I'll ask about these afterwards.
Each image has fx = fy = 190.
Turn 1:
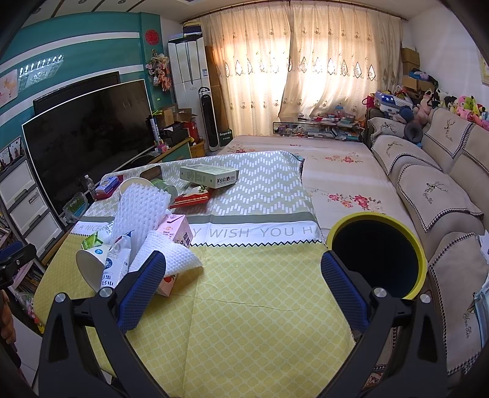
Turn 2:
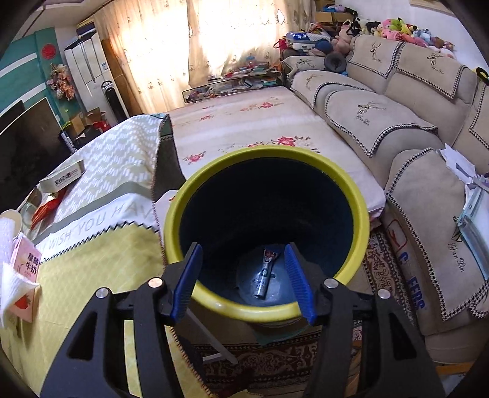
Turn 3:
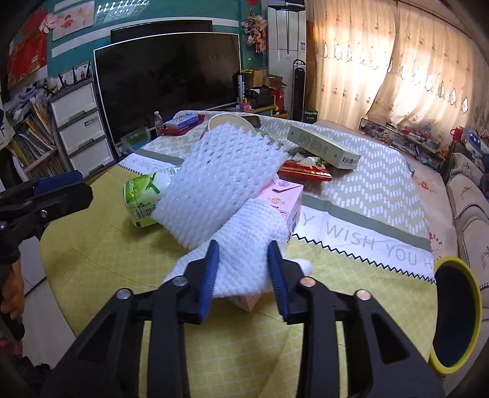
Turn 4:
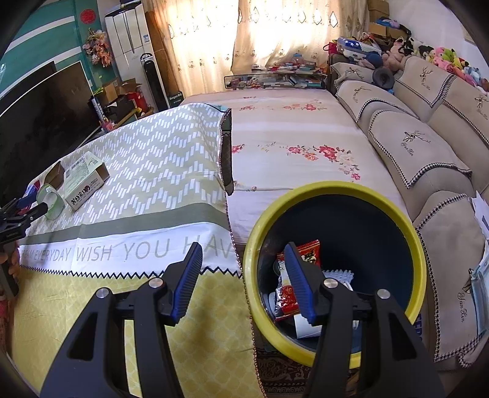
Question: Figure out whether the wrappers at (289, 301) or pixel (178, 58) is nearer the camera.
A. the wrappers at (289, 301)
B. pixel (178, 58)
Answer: A. the wrappers at (289, 301)

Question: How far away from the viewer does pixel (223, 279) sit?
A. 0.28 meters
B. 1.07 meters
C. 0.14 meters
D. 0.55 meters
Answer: C. 0.14 meters

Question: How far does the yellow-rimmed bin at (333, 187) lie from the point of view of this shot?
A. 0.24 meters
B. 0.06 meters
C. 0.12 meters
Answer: A. 0.24 meters

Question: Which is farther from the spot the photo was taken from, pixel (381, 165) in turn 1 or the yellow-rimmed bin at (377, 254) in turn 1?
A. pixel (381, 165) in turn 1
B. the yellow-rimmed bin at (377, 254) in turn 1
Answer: A. pixel (381, 165) in turn 1

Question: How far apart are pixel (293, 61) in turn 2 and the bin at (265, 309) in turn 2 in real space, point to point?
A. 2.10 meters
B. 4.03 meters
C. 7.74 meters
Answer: A. 2.10 meters

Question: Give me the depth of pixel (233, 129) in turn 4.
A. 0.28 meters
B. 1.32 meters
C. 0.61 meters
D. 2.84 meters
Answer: B. 1.32 meters

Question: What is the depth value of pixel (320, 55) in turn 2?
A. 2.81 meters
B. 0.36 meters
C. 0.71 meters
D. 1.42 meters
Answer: D. 1.42 meters

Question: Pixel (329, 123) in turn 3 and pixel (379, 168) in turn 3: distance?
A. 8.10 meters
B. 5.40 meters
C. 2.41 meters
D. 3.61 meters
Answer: C. 2.41 meters

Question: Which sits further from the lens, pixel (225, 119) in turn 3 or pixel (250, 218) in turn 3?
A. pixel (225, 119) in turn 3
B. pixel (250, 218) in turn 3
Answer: A. pixel (225, 119) in turn 3

